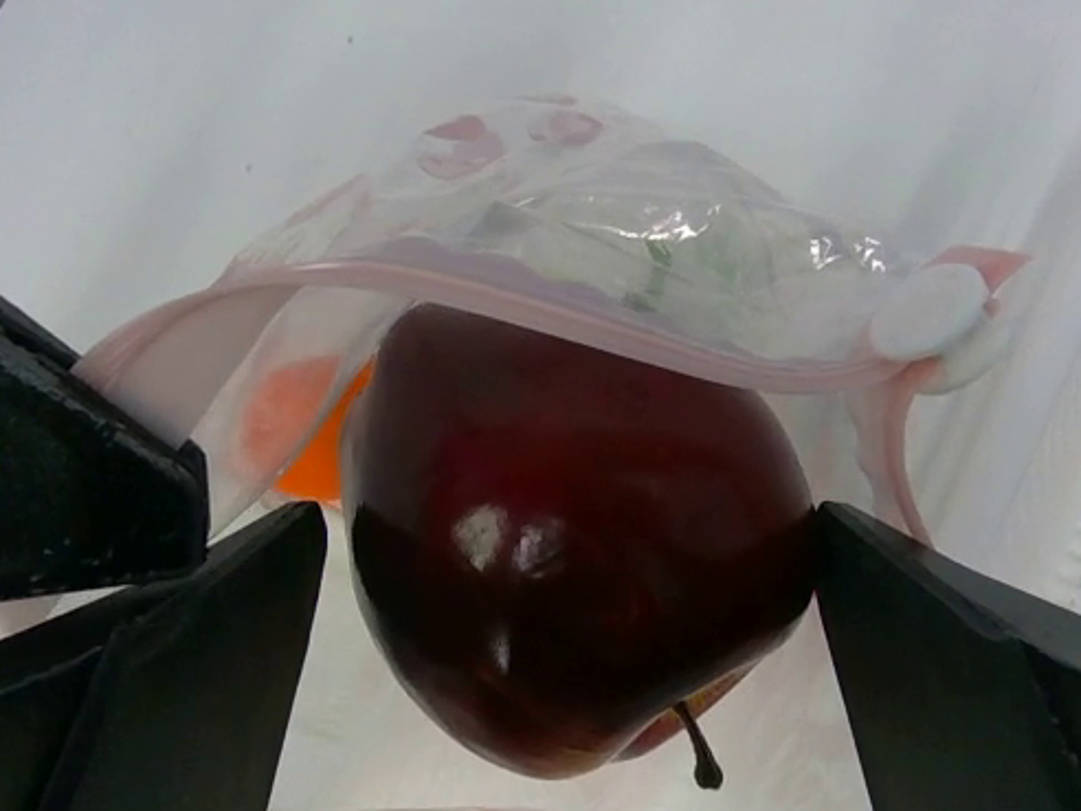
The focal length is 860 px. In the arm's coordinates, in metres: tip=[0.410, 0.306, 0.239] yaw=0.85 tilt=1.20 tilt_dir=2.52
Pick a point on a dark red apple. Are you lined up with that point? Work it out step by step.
Dark red apple: at (581, 548)
Where the gripper would land if it went straight down: (563, 525)
Error right in the picture: about 0.011 m
Error up in the picture: about -0.009 m
Picture right, in the arm's axes = (cos(yaw), sin(yaw)) = (cos(0.85), sin(0.85)) = (0.660, 0.751)
Picture up, in the arm's axes = (-sin(yaw), cos(yaw)) = (-0.751, 0.660)
Move = error right * picture right + error up * picture up = 0.011 * (0.660, 0.751) + (-0.009) * (-0.751, 0.660) = (0.014, 0.002) m
New position = tip + move = (0.410, 0.306) + (0.014, 0.002) = (0.424, 0.308) m
Length of the move = sqrt(0.014^2 + 0.002^2) = 0.014 m
Lined up (within 0.02 m)? 0.014 < 0.02, so yes
